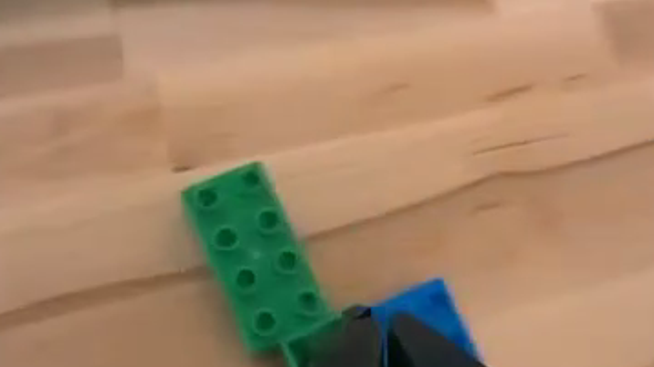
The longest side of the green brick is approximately 6.4 centimeters.
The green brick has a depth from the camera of 20.9 centimeters.
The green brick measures 3.0 centimeters across.
